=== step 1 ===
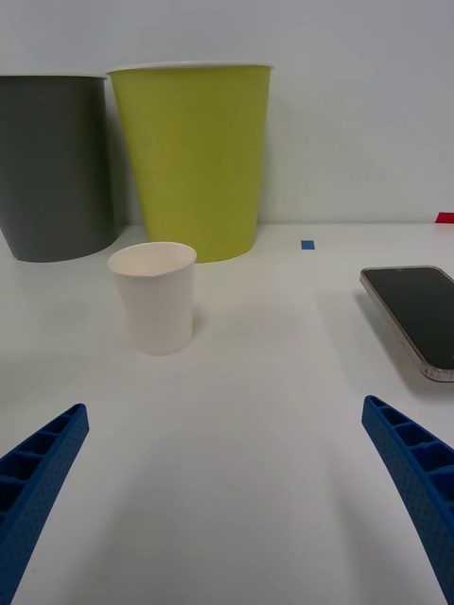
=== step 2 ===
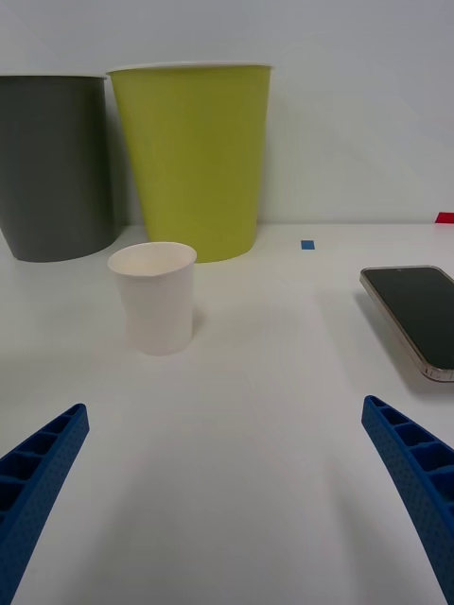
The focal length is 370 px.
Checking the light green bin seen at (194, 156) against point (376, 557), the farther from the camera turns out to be the light green bin seen at (194, 156).
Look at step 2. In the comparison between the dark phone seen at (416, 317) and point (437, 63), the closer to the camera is the dark phone seen at (416, 317).
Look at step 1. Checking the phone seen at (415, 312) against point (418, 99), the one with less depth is the phone seen at (415, 312).
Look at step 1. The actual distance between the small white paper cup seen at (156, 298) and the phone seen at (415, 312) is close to eight inches.
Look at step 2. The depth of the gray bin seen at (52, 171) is eighteen inches.
